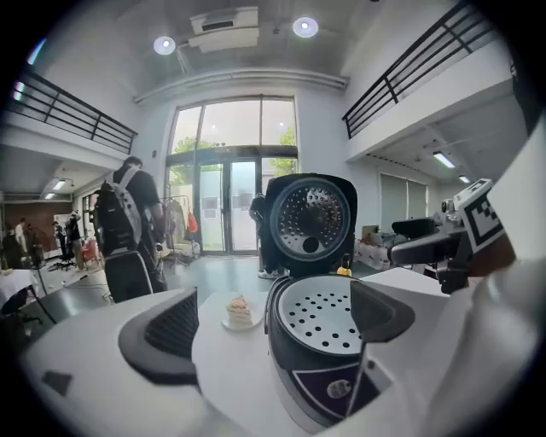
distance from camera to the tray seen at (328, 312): 9.6 inches
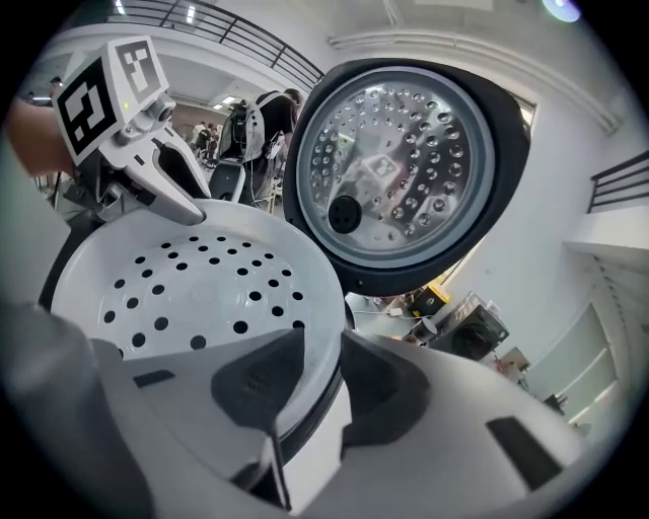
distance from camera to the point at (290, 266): 6.1 inches
